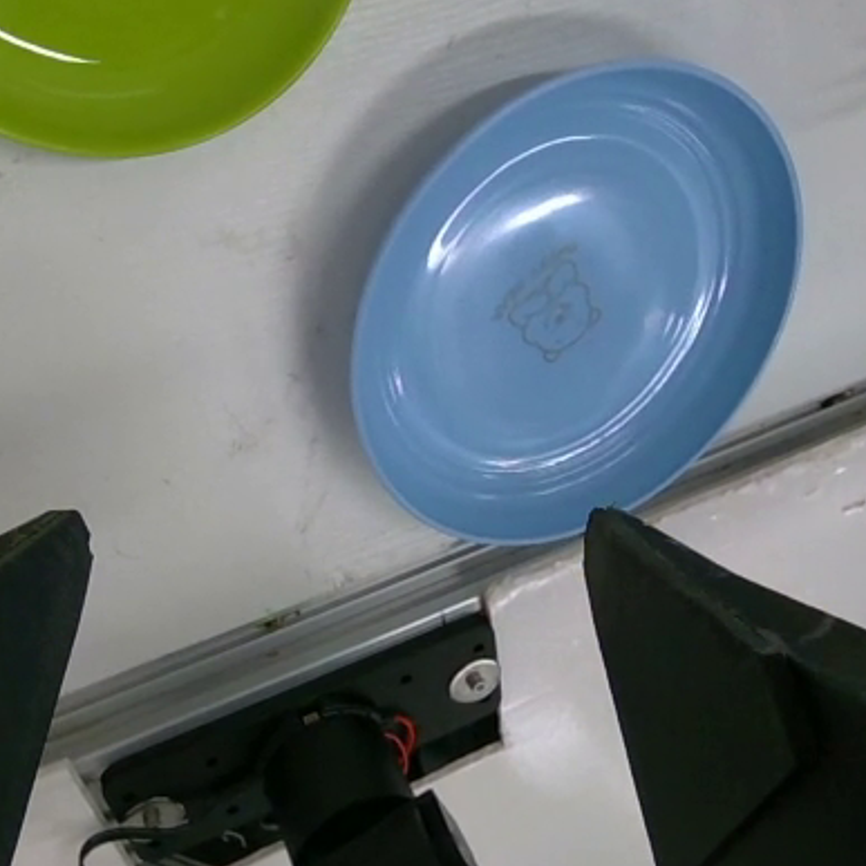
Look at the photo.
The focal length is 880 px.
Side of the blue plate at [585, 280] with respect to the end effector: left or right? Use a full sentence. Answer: In the photo, the blue plate at [585, 280] is found to the right of the gripper.
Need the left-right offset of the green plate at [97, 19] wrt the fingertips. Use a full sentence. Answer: Measured sideways from the fingers, the position of the green plate at [97, 19] is 6.7 cm left.
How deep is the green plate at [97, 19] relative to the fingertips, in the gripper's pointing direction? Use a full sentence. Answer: Moving straight along its axis, the tool tip reaches the level of the green plate at [97, 19] after 15.8 cm.
